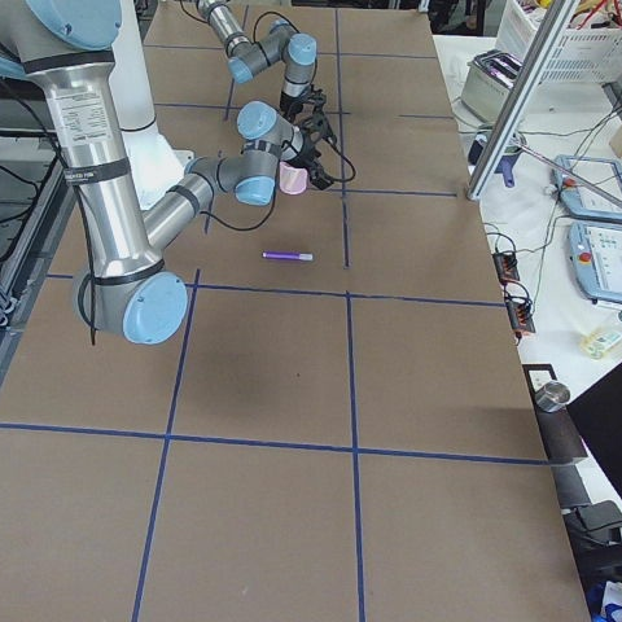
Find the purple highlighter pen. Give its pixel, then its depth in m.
(281, 255), 1.307 m
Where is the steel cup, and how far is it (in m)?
(553, 397), 1.093 m
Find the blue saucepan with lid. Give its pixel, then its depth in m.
(511, 156), 1.640 m
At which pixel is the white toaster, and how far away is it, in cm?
(491, 75), 176.7 cm
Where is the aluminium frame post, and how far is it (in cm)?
(557, 22), 101.5 cm
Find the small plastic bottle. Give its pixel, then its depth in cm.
(603, 338), 119.2 cm
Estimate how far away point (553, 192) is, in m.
1.595
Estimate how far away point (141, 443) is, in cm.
101.9
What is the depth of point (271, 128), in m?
0.955
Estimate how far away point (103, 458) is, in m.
1.001
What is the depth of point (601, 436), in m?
0.922
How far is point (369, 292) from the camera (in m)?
1.251
